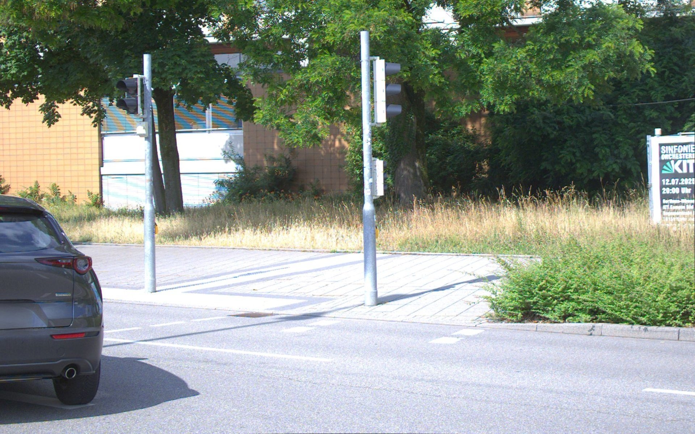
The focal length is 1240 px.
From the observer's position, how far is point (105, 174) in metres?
44.5

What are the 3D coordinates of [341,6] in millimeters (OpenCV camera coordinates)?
(-81, -3961, 24007)

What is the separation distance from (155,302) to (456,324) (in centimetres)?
512

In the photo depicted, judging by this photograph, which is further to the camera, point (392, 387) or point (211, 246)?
point (211, 246)

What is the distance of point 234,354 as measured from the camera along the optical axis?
39.0 feet

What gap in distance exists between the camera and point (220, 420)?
8.41 meters

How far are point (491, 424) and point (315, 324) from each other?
6.35 meters

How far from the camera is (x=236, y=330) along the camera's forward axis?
45.7ft

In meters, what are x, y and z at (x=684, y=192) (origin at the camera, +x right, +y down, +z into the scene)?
(6.10, -0.36, 22.28)

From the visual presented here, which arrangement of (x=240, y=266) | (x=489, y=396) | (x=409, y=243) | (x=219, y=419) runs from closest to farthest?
(x=219, y=419), (x=489, y=396), (x=240, y=266), (x=409, y=243)

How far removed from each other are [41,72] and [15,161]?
16995 millimetres

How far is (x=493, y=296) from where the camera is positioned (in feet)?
53.7

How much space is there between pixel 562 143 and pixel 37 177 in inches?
867

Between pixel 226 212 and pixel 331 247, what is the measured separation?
947cm

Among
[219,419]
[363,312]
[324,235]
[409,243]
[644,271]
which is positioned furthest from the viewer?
[324,235]

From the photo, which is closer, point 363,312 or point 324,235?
point 363,312

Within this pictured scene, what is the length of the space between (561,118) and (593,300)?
699 inches

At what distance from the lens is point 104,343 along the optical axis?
7992 mm

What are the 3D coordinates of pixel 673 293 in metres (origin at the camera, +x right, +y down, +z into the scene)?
(3.38, 0.83, 12.77)

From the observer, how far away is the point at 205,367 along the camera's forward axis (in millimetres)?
10943

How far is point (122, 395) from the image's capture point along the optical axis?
9446 millimetres

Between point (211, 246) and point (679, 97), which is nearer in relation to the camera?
point (211, 246)

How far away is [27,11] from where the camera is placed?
2376 centimetres
